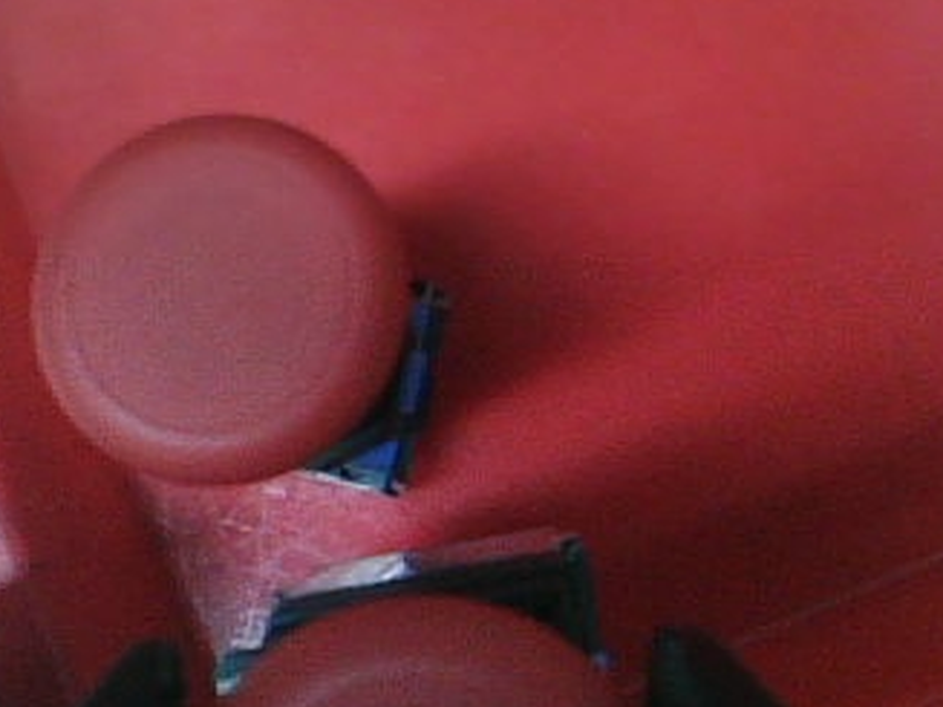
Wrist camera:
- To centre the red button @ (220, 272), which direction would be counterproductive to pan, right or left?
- right
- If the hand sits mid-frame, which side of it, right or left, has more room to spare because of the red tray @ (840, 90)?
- left
